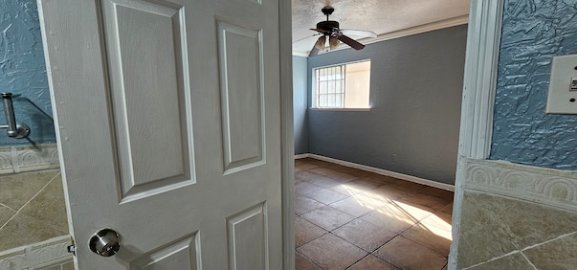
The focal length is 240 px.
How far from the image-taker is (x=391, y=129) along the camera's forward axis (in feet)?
13.2

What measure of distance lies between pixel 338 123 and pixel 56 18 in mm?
4672

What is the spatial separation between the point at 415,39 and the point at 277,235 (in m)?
3.67

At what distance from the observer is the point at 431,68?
3.46 meters

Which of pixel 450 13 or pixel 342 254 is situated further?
pixel 450 13

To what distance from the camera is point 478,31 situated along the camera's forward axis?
23.7 inches

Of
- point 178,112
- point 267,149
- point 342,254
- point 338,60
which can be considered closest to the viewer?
point 178,112

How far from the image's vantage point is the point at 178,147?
75 cm

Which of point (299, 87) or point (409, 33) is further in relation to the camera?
point (299, 87)

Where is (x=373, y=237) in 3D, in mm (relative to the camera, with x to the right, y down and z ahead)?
(826, 998, 2277)

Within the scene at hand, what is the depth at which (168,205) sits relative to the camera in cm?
74

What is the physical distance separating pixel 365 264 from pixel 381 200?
1.38 m

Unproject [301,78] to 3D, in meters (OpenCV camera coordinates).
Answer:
(0.30, -1.29, 5.35)

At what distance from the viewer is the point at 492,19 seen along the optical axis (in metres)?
0.58

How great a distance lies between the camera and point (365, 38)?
4.08 meters

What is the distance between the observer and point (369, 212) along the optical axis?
2810 millimetres

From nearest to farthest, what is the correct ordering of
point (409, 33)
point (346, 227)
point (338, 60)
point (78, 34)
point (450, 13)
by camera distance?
1. point (78, 34)
2. point (346, 227)
3. point (450, 13)
4. point (409, 33)
5. point (338, 60)

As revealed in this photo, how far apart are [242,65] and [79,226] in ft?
2.23

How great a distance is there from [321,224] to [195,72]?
7.33 ft

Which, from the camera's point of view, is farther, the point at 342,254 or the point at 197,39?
the point at 342,254

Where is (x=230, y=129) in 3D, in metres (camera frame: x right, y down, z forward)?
(-0.22, -0.02, 0.89)

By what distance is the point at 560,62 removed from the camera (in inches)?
20.5

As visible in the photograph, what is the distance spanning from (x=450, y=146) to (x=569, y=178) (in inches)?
132
